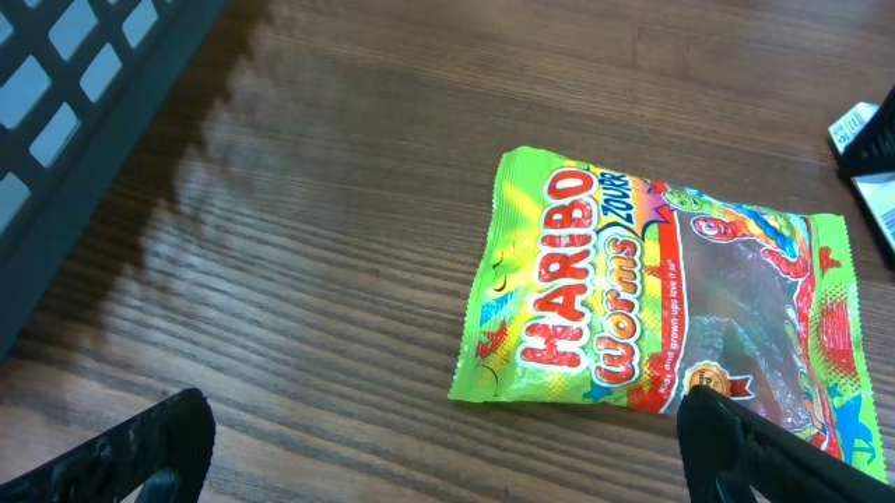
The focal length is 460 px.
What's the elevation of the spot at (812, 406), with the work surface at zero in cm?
approximately 3.1 centimetres
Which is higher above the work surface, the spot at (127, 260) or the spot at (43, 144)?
the spot at (43, 144)
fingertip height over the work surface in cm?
approximately 10.2 centimetres
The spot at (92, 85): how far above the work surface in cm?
approximately 5.2 centimetres
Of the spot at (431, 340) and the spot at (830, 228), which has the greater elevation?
the spot at (830, 228)
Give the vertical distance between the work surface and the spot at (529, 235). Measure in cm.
approximately 1.7 centimetres
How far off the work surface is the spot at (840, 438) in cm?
approximately 1.9 centimetres
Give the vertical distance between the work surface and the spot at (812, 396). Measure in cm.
approximately 3.1 centimetres
